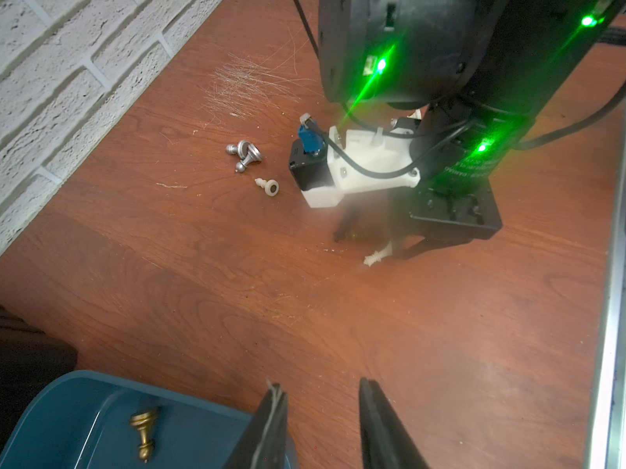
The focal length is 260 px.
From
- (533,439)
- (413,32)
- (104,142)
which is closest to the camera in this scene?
(413,32)

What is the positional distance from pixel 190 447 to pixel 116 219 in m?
0.305

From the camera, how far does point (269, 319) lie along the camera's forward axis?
293 mm

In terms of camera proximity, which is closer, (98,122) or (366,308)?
(366,308)

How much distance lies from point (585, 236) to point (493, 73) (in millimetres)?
249

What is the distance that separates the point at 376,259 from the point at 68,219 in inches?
18.14

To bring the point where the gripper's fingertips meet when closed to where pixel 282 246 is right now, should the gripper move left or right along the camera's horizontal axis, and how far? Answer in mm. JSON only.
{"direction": "left", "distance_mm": 41}

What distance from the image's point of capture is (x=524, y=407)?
0.219 metres

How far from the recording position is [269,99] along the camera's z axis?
1.409ft

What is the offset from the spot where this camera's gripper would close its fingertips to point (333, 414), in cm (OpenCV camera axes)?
(1.5, 10.9, 15.2)

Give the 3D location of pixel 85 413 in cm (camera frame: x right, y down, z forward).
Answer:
(-22.4, 16.6, 26.8)

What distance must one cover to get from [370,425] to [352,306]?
20.9 centimetres

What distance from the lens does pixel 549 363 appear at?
0.743ft

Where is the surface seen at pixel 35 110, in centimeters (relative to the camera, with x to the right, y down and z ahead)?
(-40.4, -17.0, 40.7)

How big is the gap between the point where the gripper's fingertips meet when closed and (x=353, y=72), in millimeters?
127

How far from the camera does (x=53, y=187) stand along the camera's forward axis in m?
0.448

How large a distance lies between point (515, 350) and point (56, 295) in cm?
54.3

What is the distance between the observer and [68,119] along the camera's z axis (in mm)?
443

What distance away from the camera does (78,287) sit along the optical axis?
361 millimetres

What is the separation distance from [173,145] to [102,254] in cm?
18.2

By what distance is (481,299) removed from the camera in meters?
0.257

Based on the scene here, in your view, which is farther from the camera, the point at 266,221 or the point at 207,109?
the point at 207,109

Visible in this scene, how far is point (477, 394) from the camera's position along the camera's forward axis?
0.752 feet

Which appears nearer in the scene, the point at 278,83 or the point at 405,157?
the point at 405,157

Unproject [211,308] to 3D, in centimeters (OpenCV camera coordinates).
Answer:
(-11.7, 8.2, 31.2)

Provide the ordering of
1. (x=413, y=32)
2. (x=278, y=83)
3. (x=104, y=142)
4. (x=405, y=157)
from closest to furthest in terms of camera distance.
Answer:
1. (x=413, y=32)
2. (x=405, y=157)
3. (x=278, y=83)
4. (x=104, y=142)

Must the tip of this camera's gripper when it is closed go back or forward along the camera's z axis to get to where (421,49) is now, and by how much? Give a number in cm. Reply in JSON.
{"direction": "forward", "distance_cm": 2.4}
